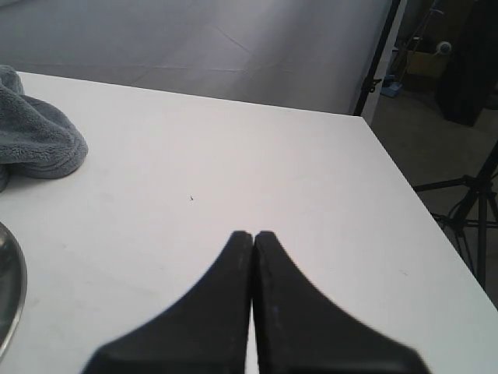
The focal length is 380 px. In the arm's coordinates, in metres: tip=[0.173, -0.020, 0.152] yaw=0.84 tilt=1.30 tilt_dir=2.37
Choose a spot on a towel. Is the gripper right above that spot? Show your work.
Towel: at (34, 139)
Where the gripper would land: below the picture
Gap right in the picture ≈ -0.201 m
Gap up in the picture ≈ 0.271 m
Picture right, in the arm's axes = (cos(yaw), sin(yaw)) = (cos(0.84), sin(0.84)) = (0.667, 0.745)
Picture up, in the arm's axes = (-sin(yaw), cos(yaw)) = (-0.745, 0.667)
Move = gap right × picture right + gap up × picture up = -0.201 × (0.667, 0.745) + 0.271 × (-0.745, 0.667) = (-0.336, 0.031) m
Goal = tip + move = (0.173, -0.020) + (-0.336, 0.031) = (-0.163, 0.011) m
Length of the move = √((-0.336)² + 0.031²) = 0.337 m
Lined up (within 0.02 m)? 0.337 ≥ 0.02, so no
